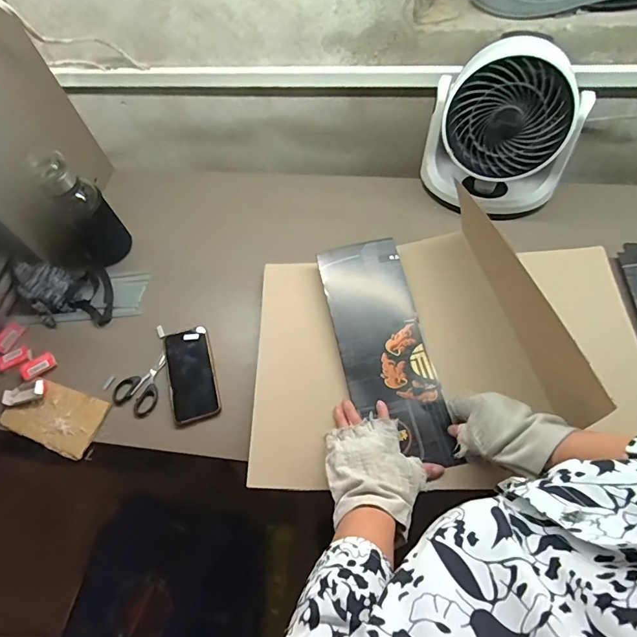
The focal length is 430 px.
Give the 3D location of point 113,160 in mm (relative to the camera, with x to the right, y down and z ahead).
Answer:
(-526, -406, 1088)

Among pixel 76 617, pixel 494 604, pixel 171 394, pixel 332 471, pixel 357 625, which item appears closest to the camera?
pixel 494 604

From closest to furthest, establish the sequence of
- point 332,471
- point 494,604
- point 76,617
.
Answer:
1. point 494,604
2. point 332,471
3. point 76,617

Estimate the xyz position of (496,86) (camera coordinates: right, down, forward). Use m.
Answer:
(0.275, -0.358, 0.658)

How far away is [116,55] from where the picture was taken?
85.6cm

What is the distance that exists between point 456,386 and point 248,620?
892mm

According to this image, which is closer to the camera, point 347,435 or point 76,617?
point 347,435

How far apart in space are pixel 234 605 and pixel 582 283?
1132 millimetres

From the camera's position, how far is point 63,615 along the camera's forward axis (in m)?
1.258

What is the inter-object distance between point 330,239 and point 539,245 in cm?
44.5

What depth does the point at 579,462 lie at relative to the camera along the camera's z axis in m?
0.328

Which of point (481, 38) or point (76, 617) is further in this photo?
point (76, 617)

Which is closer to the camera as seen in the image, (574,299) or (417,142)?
(574,299)

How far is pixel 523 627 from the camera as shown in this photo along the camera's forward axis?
0.647ft

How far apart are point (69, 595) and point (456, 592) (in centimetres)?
151.5

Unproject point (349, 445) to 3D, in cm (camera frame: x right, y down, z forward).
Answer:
(4.3, 17.5, 58.6)

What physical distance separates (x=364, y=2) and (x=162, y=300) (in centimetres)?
64.2

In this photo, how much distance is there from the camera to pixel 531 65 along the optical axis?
2.071ft

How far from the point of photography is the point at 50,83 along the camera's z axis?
780mm

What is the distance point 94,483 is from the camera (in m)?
1.397

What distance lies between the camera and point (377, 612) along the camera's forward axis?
22.0 centimetres

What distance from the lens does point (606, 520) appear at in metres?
0.251

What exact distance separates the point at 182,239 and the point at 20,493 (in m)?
1.111
